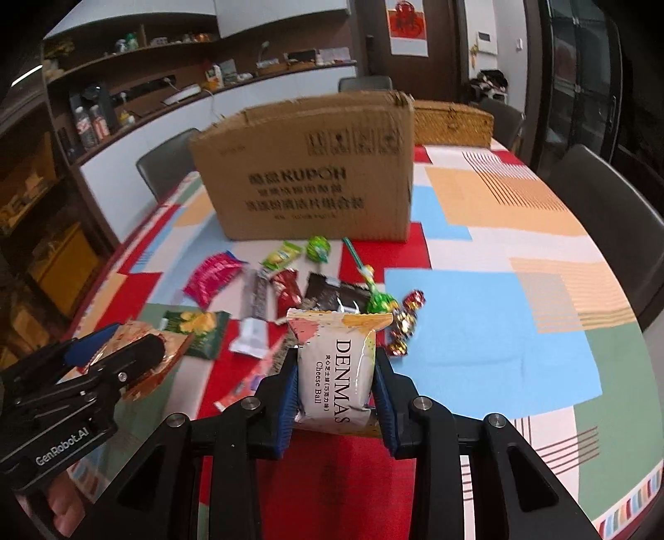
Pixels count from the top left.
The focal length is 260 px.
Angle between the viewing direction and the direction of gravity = 45 deg
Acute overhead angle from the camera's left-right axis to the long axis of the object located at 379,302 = 71 deg
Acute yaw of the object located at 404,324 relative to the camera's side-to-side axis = 62 deg
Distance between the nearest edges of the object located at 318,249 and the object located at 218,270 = 70 mm
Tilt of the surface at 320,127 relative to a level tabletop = 88 deg
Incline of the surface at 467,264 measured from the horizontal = 0 deg
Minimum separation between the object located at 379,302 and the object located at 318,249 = 19 mm
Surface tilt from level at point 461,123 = 88 deg
